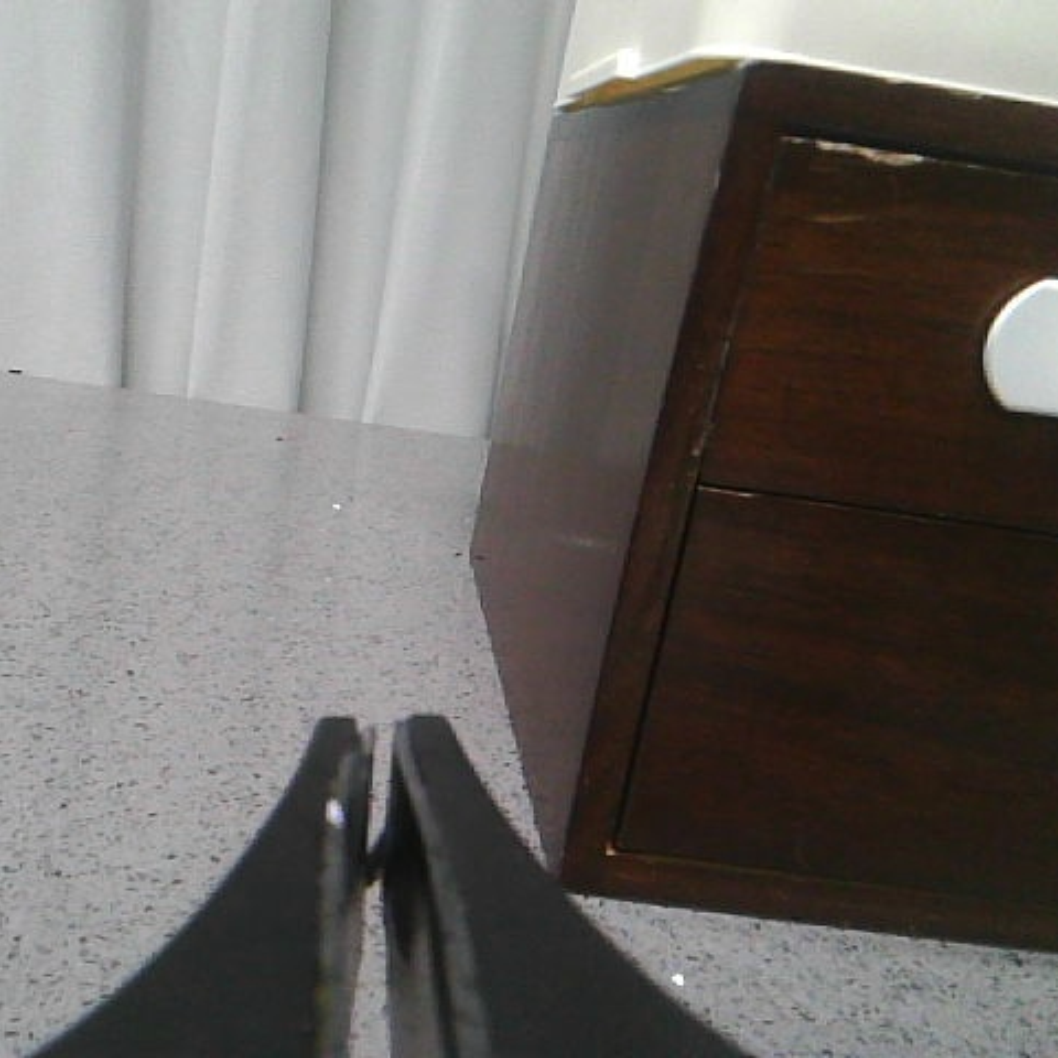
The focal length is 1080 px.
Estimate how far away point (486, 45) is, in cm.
68.6
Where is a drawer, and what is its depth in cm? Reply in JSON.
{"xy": [887, 258], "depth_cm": 24.0}
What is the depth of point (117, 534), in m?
0.485
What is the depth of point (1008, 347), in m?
0.242
